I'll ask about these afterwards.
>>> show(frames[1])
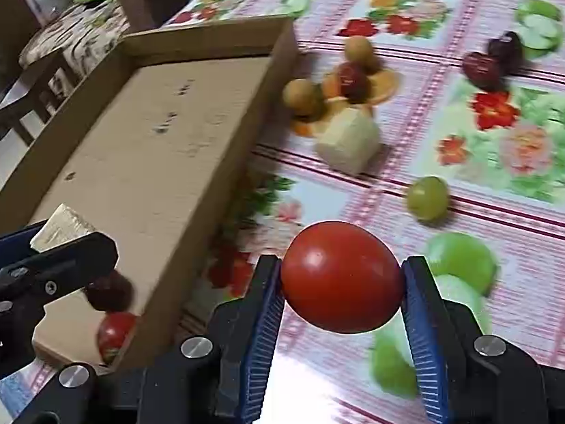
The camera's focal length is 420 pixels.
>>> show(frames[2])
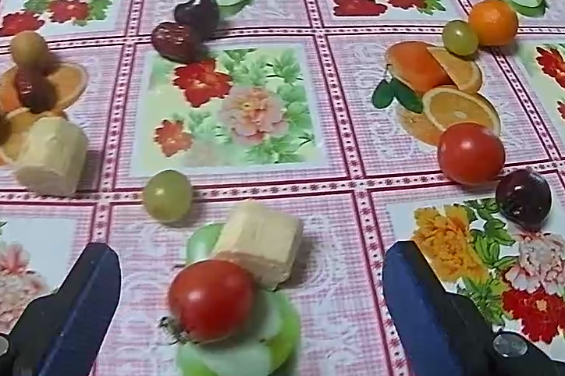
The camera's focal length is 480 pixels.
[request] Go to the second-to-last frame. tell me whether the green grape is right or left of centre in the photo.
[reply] right
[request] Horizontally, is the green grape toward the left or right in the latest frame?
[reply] left
